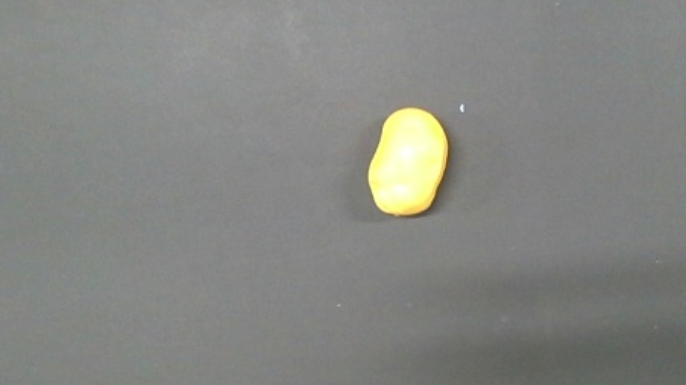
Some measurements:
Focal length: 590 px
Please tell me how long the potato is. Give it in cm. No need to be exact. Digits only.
9

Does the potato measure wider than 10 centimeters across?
No.

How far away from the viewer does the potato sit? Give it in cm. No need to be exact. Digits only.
49

